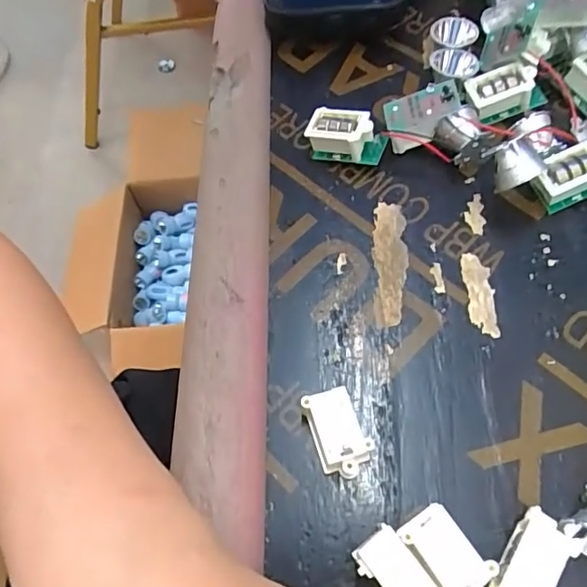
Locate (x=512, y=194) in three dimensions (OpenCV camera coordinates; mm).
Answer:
(95, -43, 227)

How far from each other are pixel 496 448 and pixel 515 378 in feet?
0.091

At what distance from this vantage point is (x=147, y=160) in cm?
123.0

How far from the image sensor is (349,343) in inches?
8.18

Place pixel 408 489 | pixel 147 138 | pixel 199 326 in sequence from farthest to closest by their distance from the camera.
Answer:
pixel 147 138
pixel 199 326
pixel 408 489

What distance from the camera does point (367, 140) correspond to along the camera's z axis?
0.233 m

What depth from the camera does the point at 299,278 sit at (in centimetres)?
22.2

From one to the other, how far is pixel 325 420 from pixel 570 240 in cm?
13.0

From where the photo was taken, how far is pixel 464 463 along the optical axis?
18.5 centimetres

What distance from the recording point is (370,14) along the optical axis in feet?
0.854

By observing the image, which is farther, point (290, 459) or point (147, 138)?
point (147, 138)

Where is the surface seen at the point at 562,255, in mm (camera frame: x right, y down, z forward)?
(111, -16, 216)

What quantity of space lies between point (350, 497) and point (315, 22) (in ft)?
0.747

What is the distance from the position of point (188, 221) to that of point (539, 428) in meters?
0.867

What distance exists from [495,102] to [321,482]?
0.182 meters

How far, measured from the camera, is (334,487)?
0.605 feet

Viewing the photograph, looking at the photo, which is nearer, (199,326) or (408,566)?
(408,566)

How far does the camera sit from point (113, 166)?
125.3 centimetres

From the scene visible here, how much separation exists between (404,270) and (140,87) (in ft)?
4.689

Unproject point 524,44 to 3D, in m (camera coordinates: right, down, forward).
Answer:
(0.101, -0.109, 0.228)

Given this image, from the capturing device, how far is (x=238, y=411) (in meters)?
0.190

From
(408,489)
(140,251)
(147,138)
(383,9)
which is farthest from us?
(147,138)

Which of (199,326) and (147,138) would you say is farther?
(147,138)
